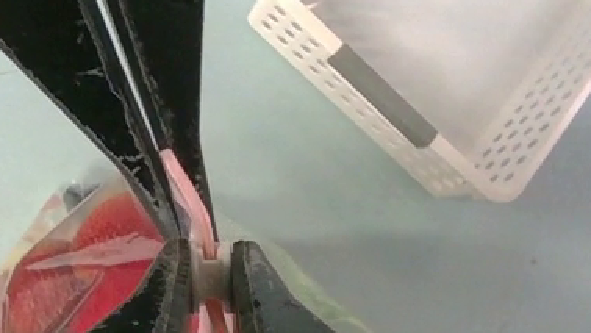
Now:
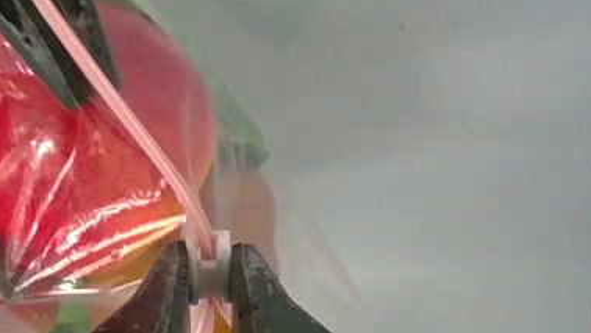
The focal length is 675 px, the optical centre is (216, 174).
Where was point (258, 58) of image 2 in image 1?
[389, 289]
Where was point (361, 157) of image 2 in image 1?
out of view
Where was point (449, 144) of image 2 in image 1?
out of view
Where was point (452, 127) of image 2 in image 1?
out of view
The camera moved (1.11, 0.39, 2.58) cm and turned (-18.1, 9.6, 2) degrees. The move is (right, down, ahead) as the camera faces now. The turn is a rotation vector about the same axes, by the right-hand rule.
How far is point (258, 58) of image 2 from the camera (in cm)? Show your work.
Same point in image 1: (389, 289)
Lens distortion: small
Corrected for the turn = (389, 289) rotated by (18.1, -9.6, -2) degrees = (271, 69)
Shift in x = 271 - 258 = 13 px
Pixels from centre = 271 - 216 = 55 px
Depth = (focal length * move right - pixels from centre * move ahead) / shift = (675 * 1.11 - 55 * 2.58) / 13 = (749.25 - 141.9) / 13 = 607.35 / 13 = 46.7 cm
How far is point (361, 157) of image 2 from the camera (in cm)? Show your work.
Same point in image 1: out of view, so can't triangulate
Depth by eye ~ 51.2 cm
